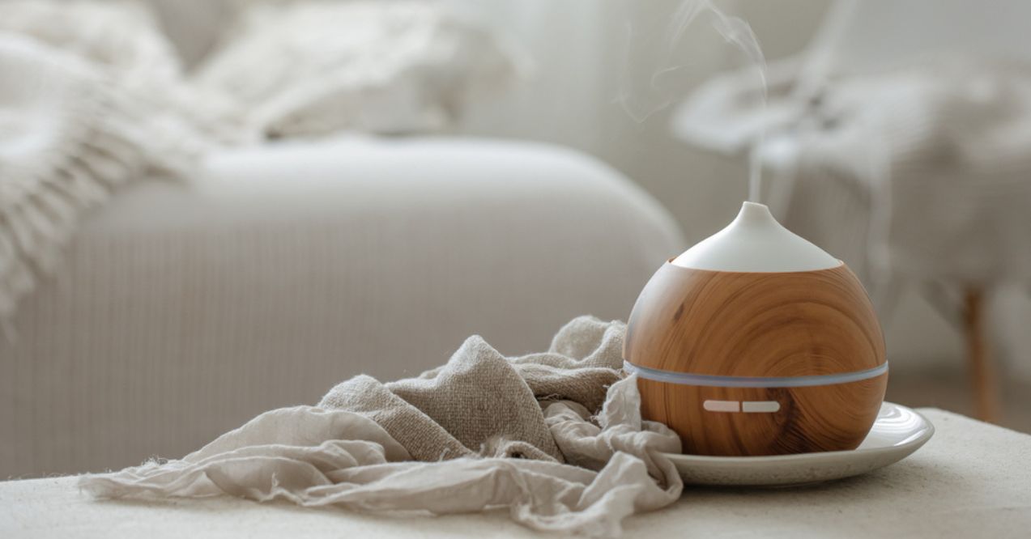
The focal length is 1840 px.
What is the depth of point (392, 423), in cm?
118.6
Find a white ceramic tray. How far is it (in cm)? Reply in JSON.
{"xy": [815, 466], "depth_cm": 113.6}
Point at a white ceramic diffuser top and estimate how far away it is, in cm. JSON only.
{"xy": [756, 248], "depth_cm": 117.3}
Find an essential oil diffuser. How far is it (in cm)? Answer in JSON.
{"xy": [758, 344], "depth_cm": 113.0}
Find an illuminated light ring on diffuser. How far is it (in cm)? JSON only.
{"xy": [752, 378], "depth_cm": 113.0}
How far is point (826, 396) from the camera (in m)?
1.14
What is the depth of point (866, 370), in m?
1.16
